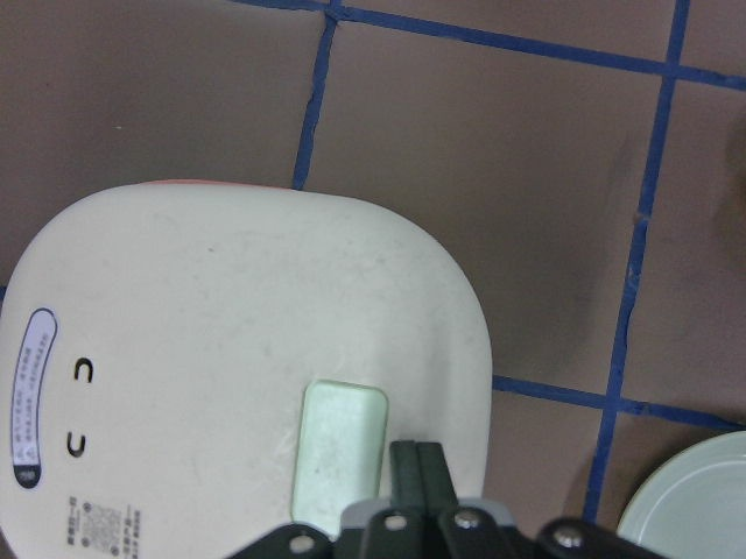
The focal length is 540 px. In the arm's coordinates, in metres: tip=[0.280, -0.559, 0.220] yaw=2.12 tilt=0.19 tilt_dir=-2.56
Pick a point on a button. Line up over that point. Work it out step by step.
Button: pixel (339, 448)
Going straight down, the gripper lands at: (396, 384)
Offset right in the image: about -0.024 m
Offset up in the image: about 0.001 m
Image right, in the arm's axes = (cos(yaw), sin(yaw)) = (cos(2.12), sin(2.12)) = (-0.522, 0.853)
Image up, in the arm's axes = (-sin(yaw), cos(yaw)) = (-0.853, -0.522)
Move = offset right * image right + offset up * image up = -0.024 * (-0.522, 0.853) + 0.001 * (-0.853, -0.522) = (0.012, -0.021) m
New position = tip + move = (0.280, -0.559) + (0.012, -0.021) = (0.292, -0.580) m
Length of the move = sqrt(0.012^2 + (-0.021)^2) = 0.024 m
Lined up before the move (within 0.02 m)? 0.024 >= 0.02, so no
